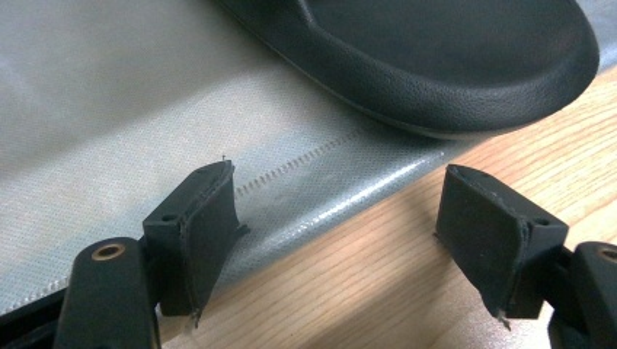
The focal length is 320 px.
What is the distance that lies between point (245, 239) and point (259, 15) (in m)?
0.082

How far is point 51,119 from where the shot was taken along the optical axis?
0.438 ft

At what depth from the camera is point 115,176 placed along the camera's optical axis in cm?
11.8

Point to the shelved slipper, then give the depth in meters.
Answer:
(438, 60), 0.091 meters

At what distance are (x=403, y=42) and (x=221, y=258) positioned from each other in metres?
0.081

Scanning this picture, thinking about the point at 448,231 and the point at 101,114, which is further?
the point at 101,114

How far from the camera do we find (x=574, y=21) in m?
0.096

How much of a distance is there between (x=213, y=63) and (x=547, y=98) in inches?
5.06

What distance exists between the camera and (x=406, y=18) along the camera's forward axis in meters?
0.101

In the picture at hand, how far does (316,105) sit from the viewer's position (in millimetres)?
130

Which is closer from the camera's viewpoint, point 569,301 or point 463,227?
point 569,301

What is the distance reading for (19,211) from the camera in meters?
0.113

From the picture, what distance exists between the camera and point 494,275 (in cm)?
7.0

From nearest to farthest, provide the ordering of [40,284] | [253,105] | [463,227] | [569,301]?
[569,301] < [463,227] < [40,284] < [253,105]

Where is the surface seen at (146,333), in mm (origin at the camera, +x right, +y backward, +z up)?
(-23, -44, -22)

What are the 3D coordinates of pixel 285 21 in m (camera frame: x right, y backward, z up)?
(-0.007, -0.109, 0.053)

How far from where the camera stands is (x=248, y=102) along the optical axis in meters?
0.133

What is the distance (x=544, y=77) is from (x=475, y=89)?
20 mm
